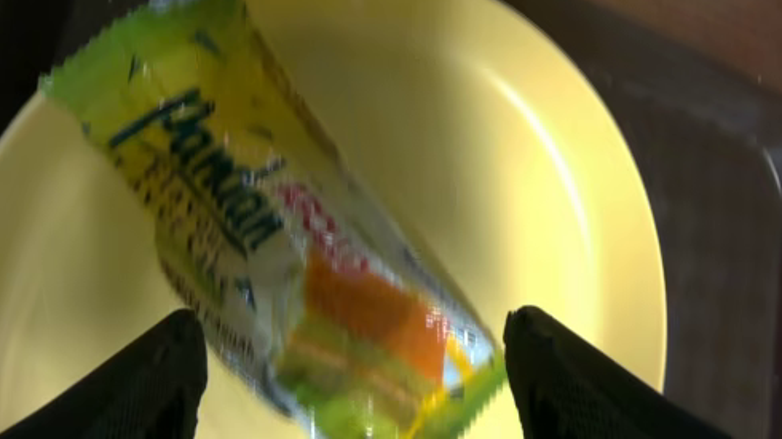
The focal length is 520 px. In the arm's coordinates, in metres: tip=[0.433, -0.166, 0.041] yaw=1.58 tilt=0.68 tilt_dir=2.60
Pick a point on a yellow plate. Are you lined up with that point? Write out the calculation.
Yellow plate: pixel (463, 114)
Going straight down, the gripper lands at: (286, 300)
Error right in the image ≈ 0.051 m
Error up in the image ≈ 0.053 m
Image right, in the arm's axes = (cos(yaw), sin(yaw)) = (cos(1.58), sin(1.58)) = (-0.009, 1.000)
Image up, in the arm's axes = (-sin(yaw), cos(yaw)) = (-1.000, -0.009)
Move = error right × image right + error up × image up = 0.051 × (-0.009, 1.000) + 0.053 × (-1.000, -0.009) = (-0.053, 0.051) m
New position = tip + move = (0.433, -0.166) + (-0.053, 0.051) = (0.380, -0.115) m
Length of the move = √((-0.053)² + 0.051²) = 0.074 m
Lined up (within 0.02 m)? 0.074 ≥ 0.02, so no
